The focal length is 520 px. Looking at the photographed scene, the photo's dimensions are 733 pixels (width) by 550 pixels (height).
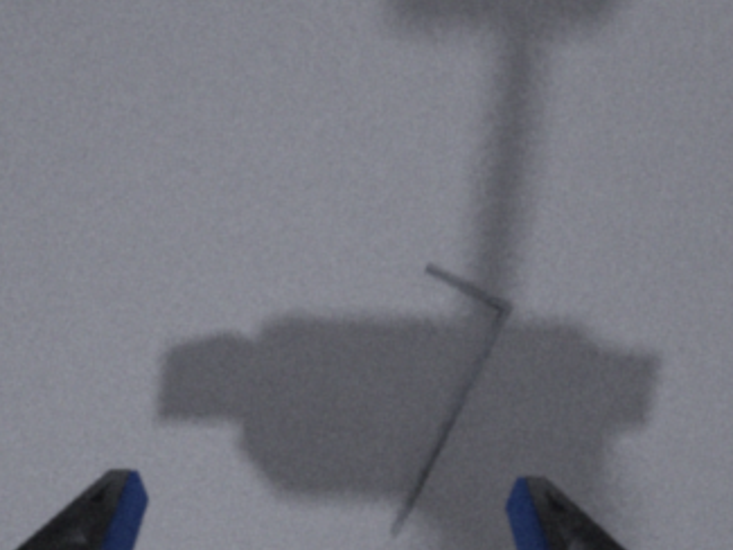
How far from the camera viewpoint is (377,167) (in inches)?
6.73

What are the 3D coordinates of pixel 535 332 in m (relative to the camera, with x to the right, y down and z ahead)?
(0.054, 0.019, 0.171)

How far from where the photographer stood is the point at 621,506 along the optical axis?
169 mm

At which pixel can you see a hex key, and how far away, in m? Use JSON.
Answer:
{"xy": [463, 391], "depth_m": 0.165}

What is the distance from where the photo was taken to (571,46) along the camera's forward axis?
0.179 m

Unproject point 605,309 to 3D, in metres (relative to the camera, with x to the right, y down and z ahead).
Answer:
(0.076, 0.012, 0.173)

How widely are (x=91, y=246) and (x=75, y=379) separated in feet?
0.143

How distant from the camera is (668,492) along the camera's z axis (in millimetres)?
170

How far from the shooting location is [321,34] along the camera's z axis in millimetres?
173

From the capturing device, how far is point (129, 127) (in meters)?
0.166

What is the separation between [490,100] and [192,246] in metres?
0.106

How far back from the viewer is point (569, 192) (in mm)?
175

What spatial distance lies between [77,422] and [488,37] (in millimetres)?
181

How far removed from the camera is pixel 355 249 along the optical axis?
168 mm

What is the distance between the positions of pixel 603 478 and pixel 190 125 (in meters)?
0.176
